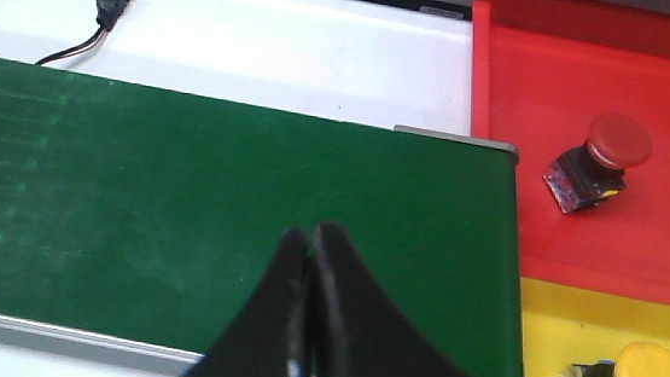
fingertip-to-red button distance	318 millimeters
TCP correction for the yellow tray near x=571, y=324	right by 164 millimeters; down by 190 millimeters
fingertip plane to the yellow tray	212 millimeters
